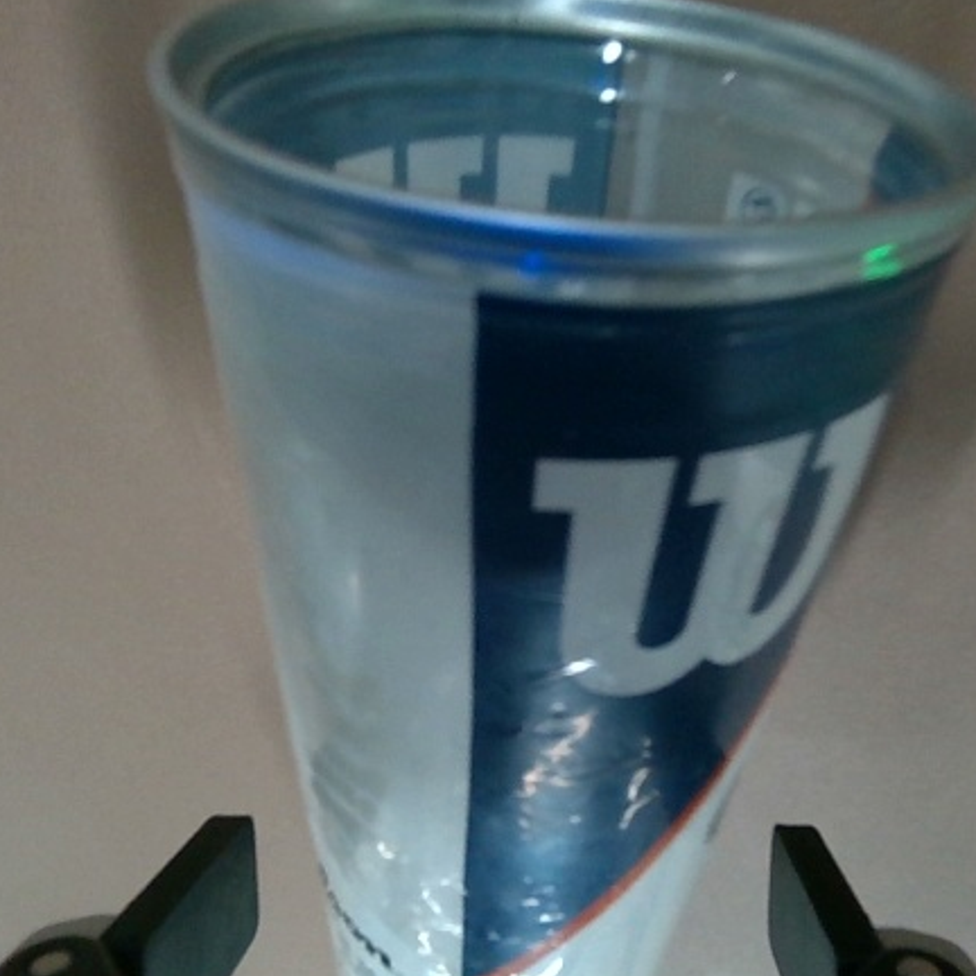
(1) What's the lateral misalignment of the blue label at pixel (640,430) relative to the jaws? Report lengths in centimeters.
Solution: right: 1.7 centimeters
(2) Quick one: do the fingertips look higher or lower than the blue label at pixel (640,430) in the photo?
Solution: lower
